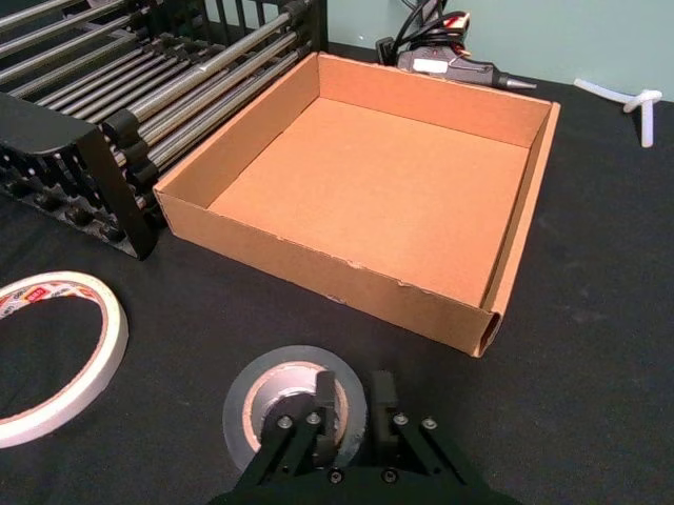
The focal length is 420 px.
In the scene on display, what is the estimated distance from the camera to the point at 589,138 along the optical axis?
33.2 centimetres

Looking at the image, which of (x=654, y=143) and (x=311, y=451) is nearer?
(x=311, y=451)

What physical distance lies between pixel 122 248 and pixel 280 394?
0.479 feet

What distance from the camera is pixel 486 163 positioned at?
310 millimetres

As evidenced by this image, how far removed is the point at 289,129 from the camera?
1.125 feet

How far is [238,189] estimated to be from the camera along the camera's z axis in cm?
29.4

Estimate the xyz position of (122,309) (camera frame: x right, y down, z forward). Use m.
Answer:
(-0.118, 0.028, 0.224)

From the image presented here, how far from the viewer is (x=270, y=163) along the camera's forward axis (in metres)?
0.313

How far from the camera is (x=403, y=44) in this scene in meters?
0.371

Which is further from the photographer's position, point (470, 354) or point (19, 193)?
point (19, 193)

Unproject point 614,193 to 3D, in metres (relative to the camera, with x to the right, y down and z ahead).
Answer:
(0.193, -0.046, 0.288)

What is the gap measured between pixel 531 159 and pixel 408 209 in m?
0.098

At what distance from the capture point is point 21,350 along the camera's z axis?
0.215 m

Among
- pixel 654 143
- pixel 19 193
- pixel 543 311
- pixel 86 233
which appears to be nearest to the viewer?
pixel 543 311

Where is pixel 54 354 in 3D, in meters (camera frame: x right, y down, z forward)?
(-0.149, 0.050, 0.214)

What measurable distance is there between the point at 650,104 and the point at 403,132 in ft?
0.651

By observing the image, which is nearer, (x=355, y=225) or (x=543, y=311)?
(x=543, y=311)

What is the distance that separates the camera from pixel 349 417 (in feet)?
0.575

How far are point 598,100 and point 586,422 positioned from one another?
307mm

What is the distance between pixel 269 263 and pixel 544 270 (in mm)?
162

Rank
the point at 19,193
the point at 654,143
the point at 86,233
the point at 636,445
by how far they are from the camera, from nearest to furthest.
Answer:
the point at 636,445 < the point at 86,233 < the point at 19,193 < the point at 654,143

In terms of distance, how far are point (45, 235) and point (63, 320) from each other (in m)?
0.078

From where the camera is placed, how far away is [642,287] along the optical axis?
23.5 centimetres
